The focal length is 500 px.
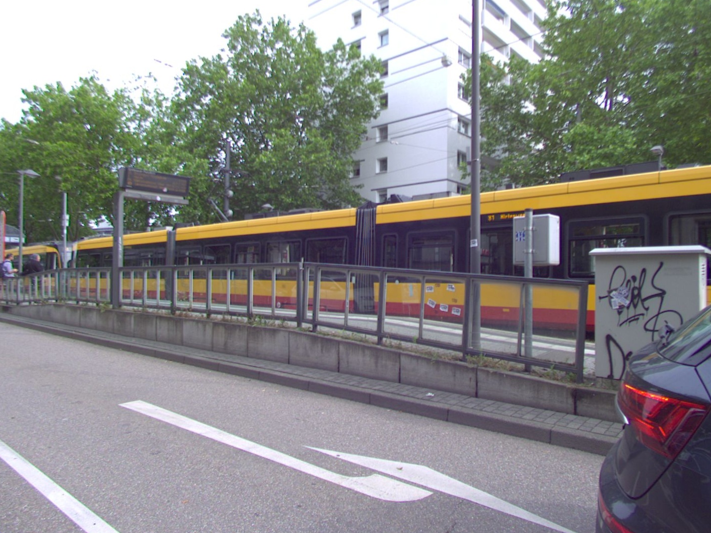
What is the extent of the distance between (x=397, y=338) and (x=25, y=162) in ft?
179

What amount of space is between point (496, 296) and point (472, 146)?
6272mm

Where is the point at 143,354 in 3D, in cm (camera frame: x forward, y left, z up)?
(901, 384, -156)

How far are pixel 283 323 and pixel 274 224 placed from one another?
9154mm

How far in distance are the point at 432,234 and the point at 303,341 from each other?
650 centimetres

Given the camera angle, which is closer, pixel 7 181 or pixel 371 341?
pixel 371 341

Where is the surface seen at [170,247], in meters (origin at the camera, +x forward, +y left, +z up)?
(21.53, 7.99, 0.81)

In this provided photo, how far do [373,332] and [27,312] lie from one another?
13531 millimetres

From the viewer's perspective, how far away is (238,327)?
25.9 ft

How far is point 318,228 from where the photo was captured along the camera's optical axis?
15307 millimetres

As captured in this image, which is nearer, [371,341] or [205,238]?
[371,341]

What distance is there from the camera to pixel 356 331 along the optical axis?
637 cm

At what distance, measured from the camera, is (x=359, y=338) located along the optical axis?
6.36 m

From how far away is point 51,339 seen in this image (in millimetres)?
11522

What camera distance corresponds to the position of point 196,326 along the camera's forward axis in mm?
8707

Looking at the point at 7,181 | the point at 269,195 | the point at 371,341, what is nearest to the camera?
the point at 371,341

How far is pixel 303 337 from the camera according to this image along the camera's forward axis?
683 cm

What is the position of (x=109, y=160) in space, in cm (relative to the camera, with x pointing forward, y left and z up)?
(4519, 2229, 932)

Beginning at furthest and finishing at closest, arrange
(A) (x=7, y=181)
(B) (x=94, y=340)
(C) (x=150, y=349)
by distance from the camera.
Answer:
(A) (x=7, y=181)
(B) (x=94, y=340)
(C) (x=150, y=349)

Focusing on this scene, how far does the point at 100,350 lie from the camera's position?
983 centimetres

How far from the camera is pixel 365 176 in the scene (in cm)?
4482

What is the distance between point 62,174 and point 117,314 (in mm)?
33742

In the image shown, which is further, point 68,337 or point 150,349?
point 68,337
